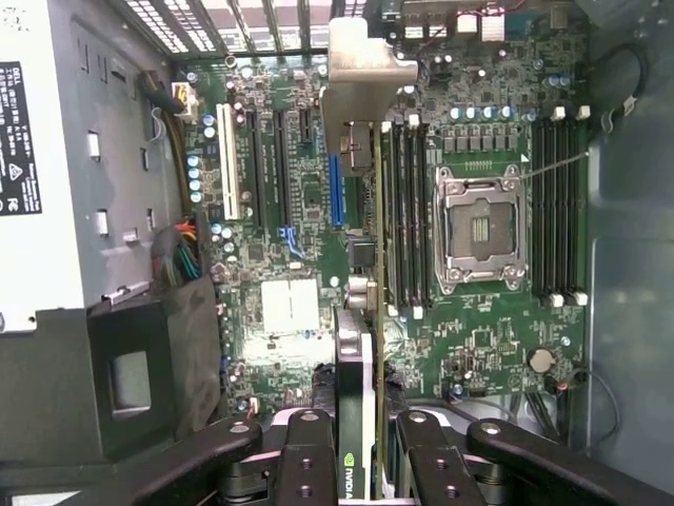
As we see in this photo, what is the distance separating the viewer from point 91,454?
194mm

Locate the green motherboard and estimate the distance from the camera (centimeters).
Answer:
[284, 211], 32.4 centimeters

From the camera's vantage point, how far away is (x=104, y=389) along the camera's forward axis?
0.19 metres

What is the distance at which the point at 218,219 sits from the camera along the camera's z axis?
0.33m

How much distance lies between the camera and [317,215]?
331 millimetres

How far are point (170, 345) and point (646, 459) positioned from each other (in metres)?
0.33

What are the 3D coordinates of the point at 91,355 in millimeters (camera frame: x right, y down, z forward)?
(-112, 45, 187)

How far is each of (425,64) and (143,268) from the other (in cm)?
25.3

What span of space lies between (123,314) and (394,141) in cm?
22.7

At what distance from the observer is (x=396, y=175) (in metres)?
0.33

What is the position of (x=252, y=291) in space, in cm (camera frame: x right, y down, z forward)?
(-6.8, 2.7, 33.6)

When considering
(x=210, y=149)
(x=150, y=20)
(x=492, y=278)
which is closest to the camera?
(x=150, y=20)

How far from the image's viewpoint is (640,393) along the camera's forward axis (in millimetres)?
293

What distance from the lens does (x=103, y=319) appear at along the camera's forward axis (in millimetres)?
192

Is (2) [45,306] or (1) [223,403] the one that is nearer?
(2) [45,306]

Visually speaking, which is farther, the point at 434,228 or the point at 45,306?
the point at 434,228

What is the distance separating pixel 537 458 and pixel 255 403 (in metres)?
0.29

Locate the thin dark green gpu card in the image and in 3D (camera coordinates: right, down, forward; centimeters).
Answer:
(356, 364), at (0.6, 3.3, 13.0)

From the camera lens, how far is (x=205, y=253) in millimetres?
317
